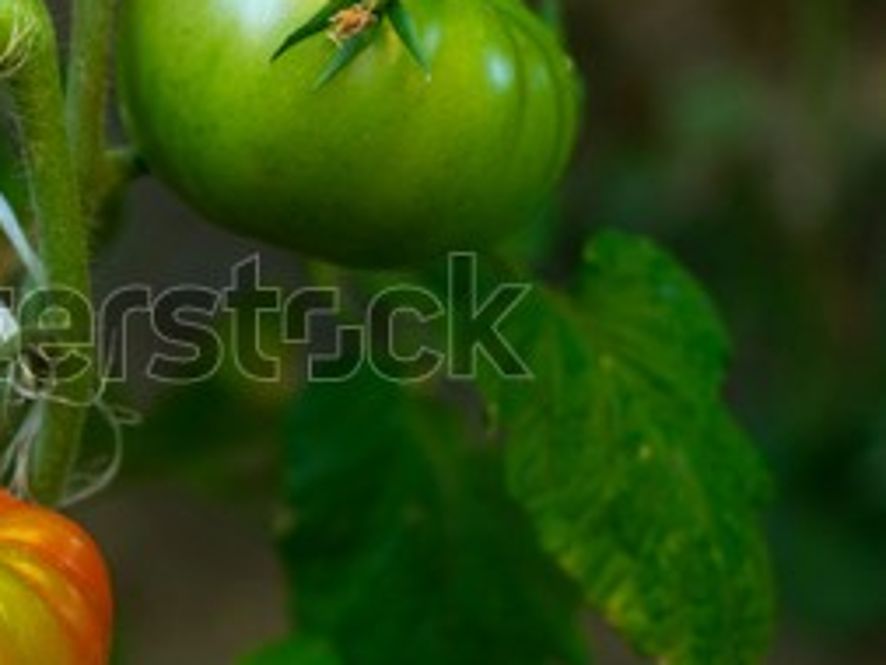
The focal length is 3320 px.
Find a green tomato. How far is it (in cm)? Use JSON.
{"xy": [348, 124], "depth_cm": 51.6}
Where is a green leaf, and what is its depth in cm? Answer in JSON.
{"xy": [642, 467], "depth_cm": 60.5}
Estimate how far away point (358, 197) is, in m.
0.521
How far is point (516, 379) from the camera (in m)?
0.617
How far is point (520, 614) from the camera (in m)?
0.692
